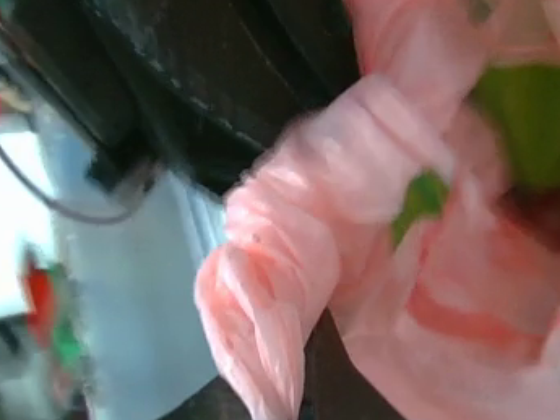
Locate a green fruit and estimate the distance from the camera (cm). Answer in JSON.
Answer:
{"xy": [541, 122], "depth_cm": 15.2}

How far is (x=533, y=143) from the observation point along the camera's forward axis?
155 mm

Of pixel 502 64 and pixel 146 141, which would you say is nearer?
pixel 502 64

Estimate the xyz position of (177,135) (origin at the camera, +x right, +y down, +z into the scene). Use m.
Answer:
(-0.025, -0.018, 0.158)

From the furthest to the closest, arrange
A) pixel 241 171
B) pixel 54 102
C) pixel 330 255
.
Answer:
pixel 241 171, pixel 54 102, pixel 330 255

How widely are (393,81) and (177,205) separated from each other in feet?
1.485

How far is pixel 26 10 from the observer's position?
108 mm

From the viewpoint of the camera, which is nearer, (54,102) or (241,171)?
(54,102)

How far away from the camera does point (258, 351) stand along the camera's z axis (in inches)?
4.02

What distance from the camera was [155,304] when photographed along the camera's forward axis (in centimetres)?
64.9

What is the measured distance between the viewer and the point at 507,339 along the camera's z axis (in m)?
0.143

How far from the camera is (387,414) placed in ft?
0.275

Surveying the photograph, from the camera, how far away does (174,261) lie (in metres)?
0.592

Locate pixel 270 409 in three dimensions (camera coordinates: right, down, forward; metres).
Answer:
(-0.001, 0.027, 0.085)

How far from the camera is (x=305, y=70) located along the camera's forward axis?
143 millimetres

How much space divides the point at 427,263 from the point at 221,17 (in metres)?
0.070

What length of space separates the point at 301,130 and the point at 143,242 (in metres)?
0.552

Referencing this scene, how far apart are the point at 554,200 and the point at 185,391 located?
0.482m
